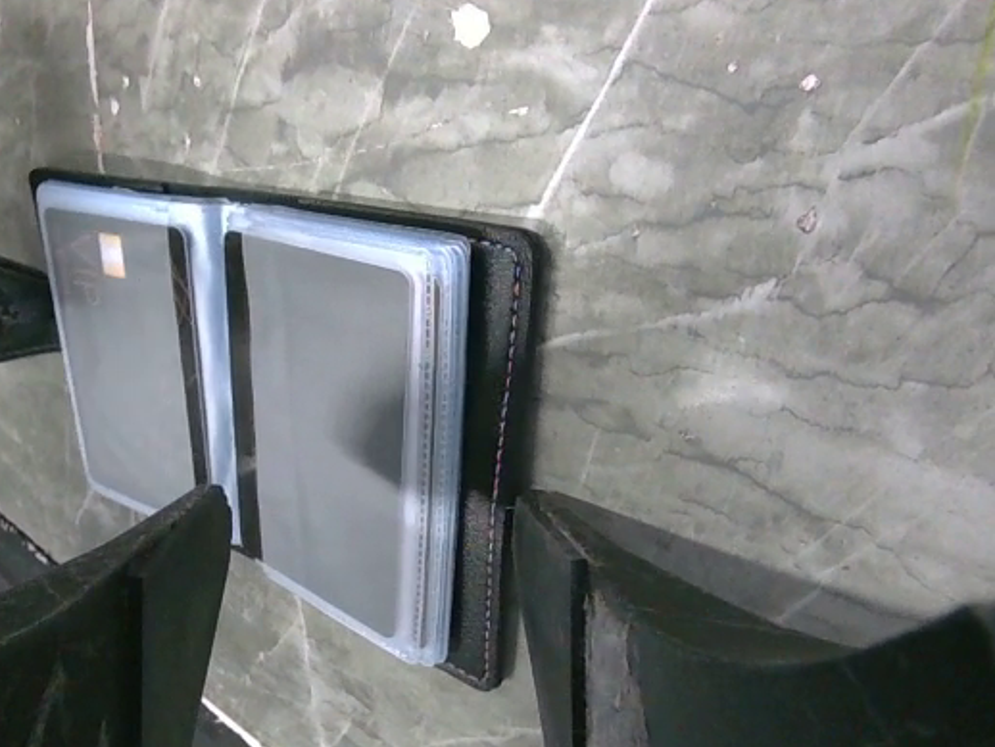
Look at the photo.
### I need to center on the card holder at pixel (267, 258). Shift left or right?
Left

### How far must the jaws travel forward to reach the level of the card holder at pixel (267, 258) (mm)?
Approximately 44 mm

